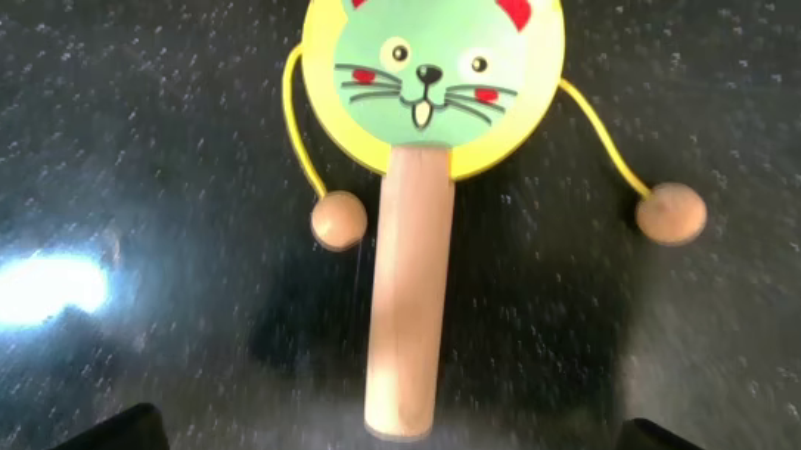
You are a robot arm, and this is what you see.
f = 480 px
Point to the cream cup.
I can't spot any cream cup.
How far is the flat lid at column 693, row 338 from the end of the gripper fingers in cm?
I don't see the flat lid anywhere in the frame.
